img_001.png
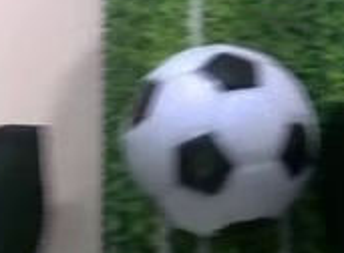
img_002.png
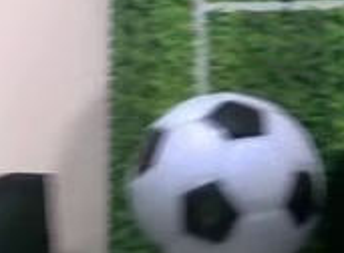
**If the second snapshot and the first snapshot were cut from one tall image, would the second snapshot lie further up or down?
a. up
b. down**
a.

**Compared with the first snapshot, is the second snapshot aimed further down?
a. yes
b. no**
b.

